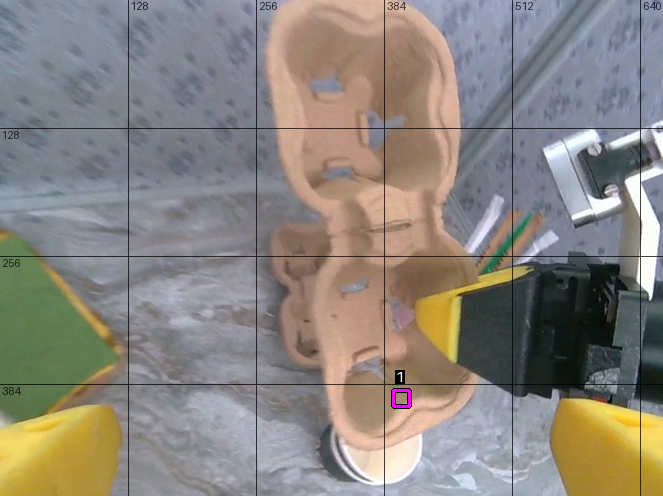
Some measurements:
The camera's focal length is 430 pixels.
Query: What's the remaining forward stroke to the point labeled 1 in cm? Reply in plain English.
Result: Looks like 10.2 cm.
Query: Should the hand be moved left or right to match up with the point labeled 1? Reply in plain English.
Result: Right for the point labeled 1.
